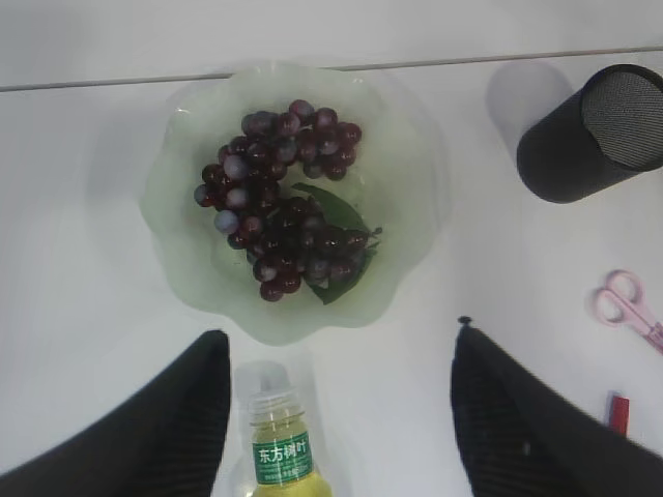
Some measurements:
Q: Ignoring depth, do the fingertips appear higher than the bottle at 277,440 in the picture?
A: Yes.
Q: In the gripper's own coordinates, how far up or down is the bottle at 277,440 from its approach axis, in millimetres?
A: Move 188 millimetres down.
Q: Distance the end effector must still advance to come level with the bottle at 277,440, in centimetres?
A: 17.7 centimetres more.
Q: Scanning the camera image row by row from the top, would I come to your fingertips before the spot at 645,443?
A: Yes.
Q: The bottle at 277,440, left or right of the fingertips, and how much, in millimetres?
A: I'd say 41 millimetres left.
